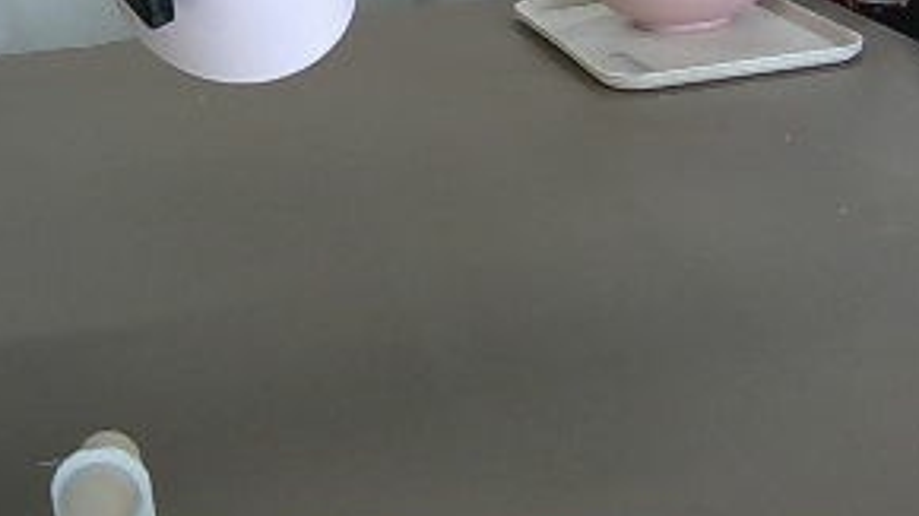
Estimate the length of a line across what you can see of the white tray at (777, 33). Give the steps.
Real size ≈ 25.6 cm
Edges: (546, 38), (859, 44)
Apparent size = sqrt((859 - 546)^2 + (44 - 38)^2) = 313 px
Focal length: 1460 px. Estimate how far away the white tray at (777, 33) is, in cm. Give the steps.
Depth = focal length * real size / apparent size = 1460 * 25.6 / 313 = 119.4 cm
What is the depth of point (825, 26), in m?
1.206
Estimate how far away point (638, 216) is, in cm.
88.1
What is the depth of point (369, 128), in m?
1.096
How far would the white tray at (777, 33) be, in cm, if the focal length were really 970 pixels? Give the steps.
Depth = focal length * real size / apparent size = 970 * 25.6 / 313 = 79.3 cm
